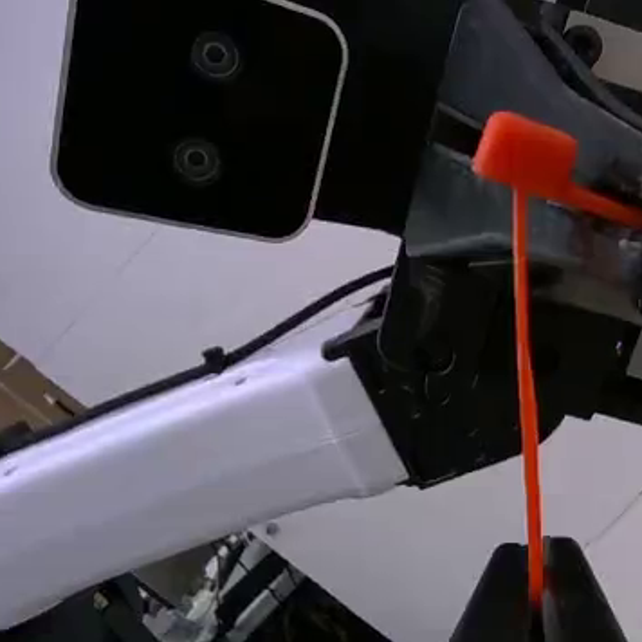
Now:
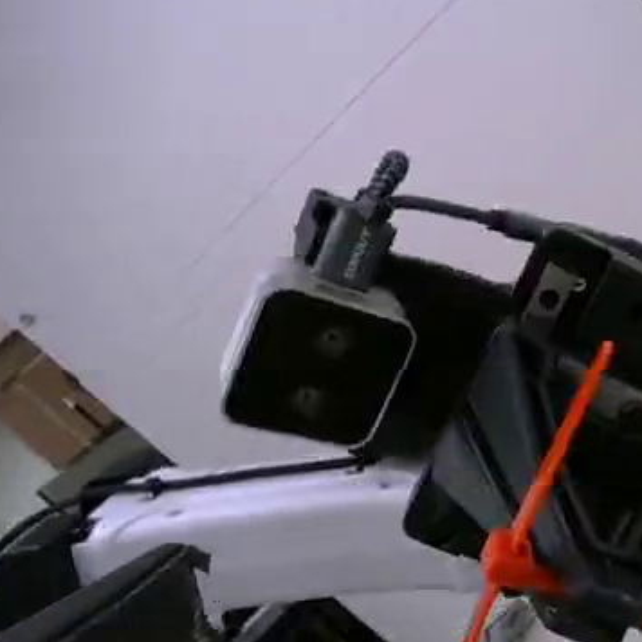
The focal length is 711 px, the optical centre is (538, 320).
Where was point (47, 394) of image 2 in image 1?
[27, 391]
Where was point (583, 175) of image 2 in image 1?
hidden
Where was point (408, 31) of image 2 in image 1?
out of view
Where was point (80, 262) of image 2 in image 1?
[27, 236]
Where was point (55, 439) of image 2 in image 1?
hidden
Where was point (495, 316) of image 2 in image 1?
moved
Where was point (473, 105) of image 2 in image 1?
hidden
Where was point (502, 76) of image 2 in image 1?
hidden
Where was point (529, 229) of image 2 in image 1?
moved
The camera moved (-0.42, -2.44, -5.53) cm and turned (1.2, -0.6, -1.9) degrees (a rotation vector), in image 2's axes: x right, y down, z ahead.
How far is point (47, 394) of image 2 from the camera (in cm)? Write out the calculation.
In image 1: (27, 391)
Lens distortion: too large to triangulate
Depth by eye ≈ 264.2 cm
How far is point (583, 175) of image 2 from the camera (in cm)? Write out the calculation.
In image 1: hidden, so can't triangulate
Depth by eye ≈ 83.5 cm
